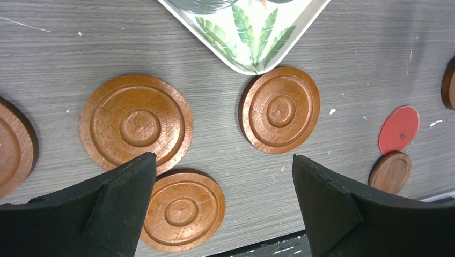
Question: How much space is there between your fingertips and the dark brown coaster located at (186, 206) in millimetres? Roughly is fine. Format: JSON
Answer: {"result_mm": 160}

